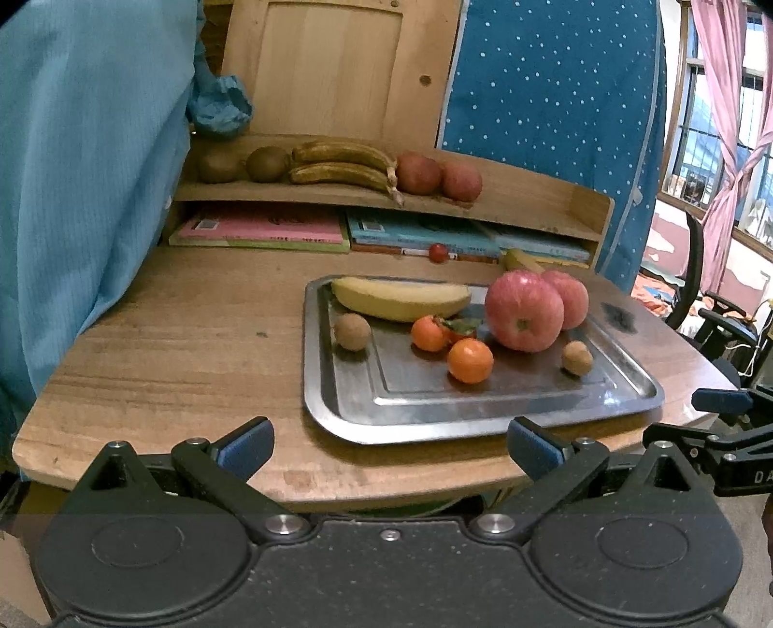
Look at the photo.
Q: In a depth map from this camera where larger values mean farther, would the yellow banana have a larger value than the cherry tomato at (438, 252)?
A: no
Q: To get the yellow banana sharp after focusing on the cherry tomato at (438, 252), would the focus have to move farther out?
A: no
